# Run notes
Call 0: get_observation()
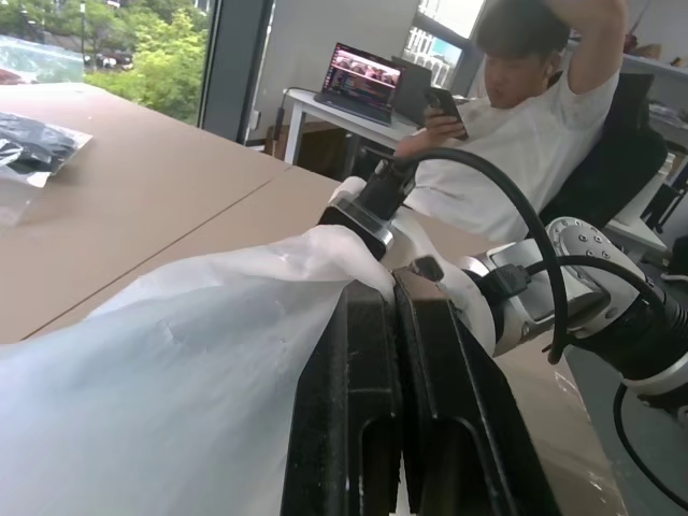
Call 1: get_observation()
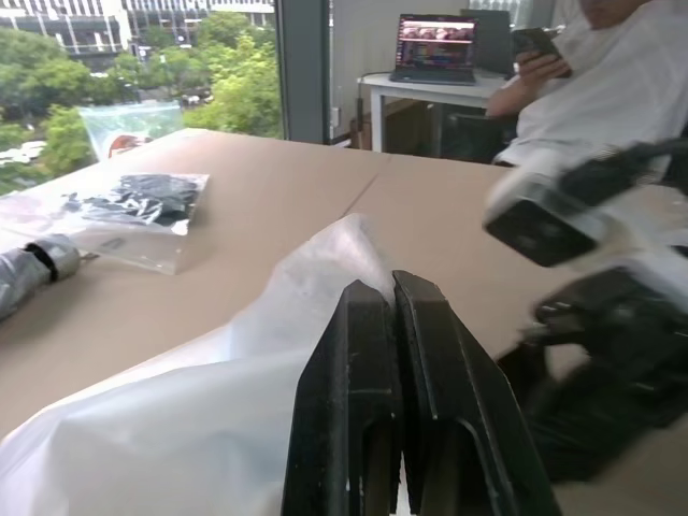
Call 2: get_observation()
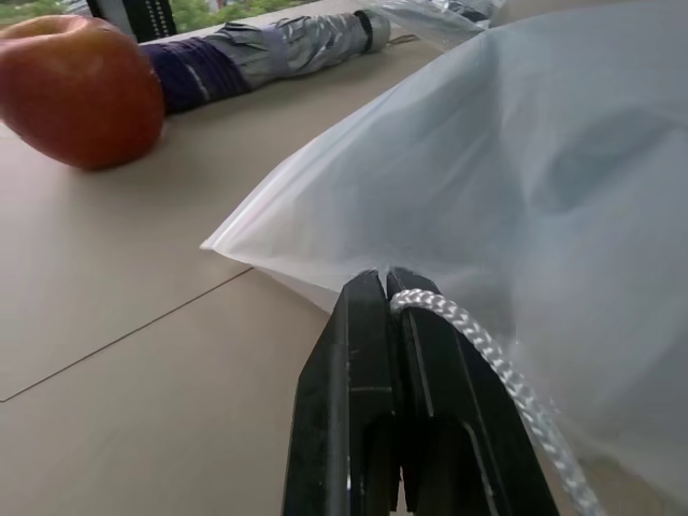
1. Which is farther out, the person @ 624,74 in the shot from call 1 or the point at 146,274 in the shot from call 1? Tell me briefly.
My answer is the person @ 624,74 in the shot from call 1.
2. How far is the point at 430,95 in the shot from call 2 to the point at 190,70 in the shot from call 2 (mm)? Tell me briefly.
Approximately 204 mm.
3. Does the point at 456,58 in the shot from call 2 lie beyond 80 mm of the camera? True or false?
True
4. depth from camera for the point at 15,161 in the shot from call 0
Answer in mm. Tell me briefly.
I'd say 381 mm.
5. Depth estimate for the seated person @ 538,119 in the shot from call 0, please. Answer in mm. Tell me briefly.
Approximately 887 mm.
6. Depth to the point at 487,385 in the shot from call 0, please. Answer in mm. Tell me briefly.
It's about 62 mm away.
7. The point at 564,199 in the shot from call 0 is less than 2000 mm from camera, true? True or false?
True
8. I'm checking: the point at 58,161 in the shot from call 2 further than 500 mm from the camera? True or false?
False
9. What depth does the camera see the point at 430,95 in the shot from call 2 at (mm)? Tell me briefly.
I'd say 151 mm.
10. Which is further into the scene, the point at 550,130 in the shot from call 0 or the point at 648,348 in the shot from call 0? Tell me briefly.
It would be the point at 550,130 in the shot from call 0.
